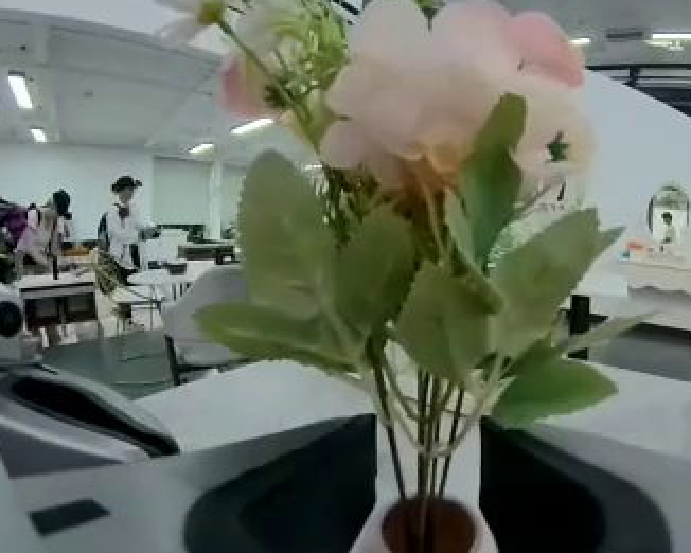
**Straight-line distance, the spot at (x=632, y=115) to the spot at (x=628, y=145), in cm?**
Around 30.9 cm.

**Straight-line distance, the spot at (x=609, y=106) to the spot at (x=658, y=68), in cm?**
Around 220.1 cm.

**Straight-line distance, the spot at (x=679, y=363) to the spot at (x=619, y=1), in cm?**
Around 612.2 cm.

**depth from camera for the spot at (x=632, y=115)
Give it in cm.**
Roughly 199.4 cm.

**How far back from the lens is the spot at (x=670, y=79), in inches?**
The depth is 97.9 in.

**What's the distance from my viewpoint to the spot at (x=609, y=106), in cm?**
That's 212.1 cm.

